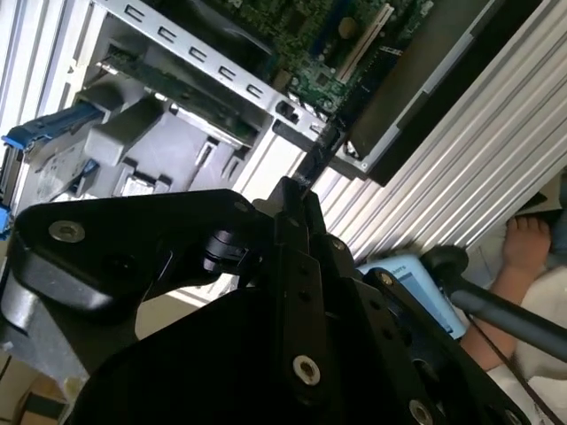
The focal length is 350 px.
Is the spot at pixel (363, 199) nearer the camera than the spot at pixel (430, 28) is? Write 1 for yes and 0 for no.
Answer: 0
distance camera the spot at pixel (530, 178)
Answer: 47.4 centimeters
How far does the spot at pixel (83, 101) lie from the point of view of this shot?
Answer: 36.9 centimeters
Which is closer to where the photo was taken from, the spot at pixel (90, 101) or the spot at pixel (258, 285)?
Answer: The spot at pixel (258, 285)
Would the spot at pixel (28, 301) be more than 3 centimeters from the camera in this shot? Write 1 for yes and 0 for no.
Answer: 1
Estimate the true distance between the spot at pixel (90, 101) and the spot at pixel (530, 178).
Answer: 55.7 centimeters
